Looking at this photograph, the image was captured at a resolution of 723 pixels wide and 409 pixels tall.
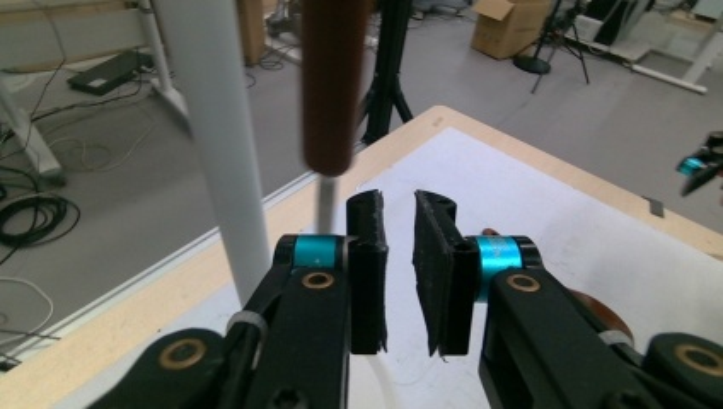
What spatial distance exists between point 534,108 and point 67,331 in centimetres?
240.8

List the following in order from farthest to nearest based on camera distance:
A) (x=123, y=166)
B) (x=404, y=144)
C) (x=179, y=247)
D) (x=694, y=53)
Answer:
(x=694, y=53), (x=123, y=166), (x=179, y=247), (x=404, y=144)

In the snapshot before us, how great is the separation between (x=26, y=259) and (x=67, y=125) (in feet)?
2.54

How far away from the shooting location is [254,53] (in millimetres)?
2226

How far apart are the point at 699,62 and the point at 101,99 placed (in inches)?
155.61

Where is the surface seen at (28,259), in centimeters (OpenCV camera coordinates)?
(-101.9, 17.1, 112.1)

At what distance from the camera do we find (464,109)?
212.5 cm

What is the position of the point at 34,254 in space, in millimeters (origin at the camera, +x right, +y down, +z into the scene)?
(-1012, 157, 1137)

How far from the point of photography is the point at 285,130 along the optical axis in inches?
70.15

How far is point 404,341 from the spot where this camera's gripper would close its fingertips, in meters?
0.32

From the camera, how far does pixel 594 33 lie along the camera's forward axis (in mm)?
3040

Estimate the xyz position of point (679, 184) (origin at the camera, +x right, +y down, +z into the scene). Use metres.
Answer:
(1.563, -0.094, 1.806)

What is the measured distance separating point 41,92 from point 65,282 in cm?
123.3

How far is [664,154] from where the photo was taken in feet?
6.58

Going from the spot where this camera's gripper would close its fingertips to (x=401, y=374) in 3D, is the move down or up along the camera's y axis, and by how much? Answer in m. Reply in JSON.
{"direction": "down", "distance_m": 0.165}

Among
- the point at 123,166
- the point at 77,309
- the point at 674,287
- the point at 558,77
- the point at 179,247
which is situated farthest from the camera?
the point at 558,77

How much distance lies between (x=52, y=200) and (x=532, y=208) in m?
1.53

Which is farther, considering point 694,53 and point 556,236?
point 694,53

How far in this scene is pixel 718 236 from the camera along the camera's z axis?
0.61 metres

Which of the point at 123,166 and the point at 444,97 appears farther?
the point at 444,97

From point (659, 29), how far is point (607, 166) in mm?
2886

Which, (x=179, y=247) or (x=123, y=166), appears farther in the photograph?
(x=123, y=166)

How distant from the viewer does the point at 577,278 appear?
1.610 ft

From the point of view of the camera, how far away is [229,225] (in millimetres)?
148

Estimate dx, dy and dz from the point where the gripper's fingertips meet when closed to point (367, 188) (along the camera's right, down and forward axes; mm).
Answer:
(-1, -32, 461)

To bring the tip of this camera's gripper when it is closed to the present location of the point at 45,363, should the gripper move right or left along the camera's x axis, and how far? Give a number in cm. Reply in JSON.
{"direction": "left", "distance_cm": 31.1}

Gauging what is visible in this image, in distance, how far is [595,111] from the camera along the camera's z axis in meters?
2.29
